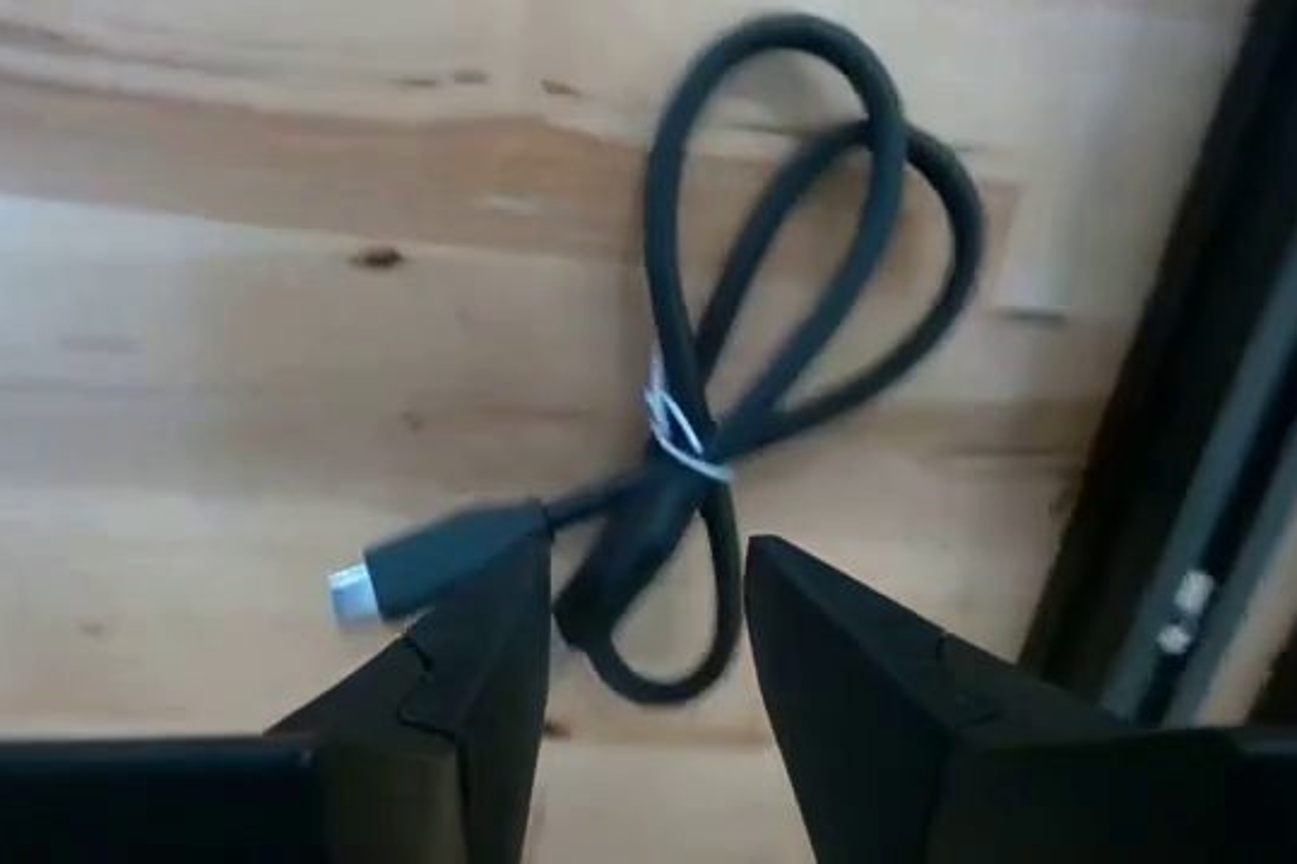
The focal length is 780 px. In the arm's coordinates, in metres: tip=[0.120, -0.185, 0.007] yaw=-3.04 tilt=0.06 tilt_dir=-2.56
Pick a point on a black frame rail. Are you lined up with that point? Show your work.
Black frame rail: at (1221, 432)
Spot straight below the gripper: (646, 512)
Offset right in the picture ≈ 0.090 m
Offset up in the picture ≈ 0.014 m
Picture right, in the arm's axes = (cos(yaw), sin(yaw)) = (cos(-3.04), sin(-3.04)) = (-0.995, -0.101)
Picture up, in the arm's axes = (-sin(yaw), cos(yaw)) = (0.101, -0.995)
Move = offset right · picture right + offset up · picture up = 0.090 · (-0.995, -0.101) + 0.014 · (0.101, -0.995) = (-0.088, -0.023) m
Goal = tip + move = (0.120, -0.185) + (-0.088, -0.023) = (0.032, -0.208) m
Length of the move = √((-0.088)² + (-0.023)²) = 0.091 m
Lined up (within 0.02 m)? 0.091 ≥ 0.02, so no
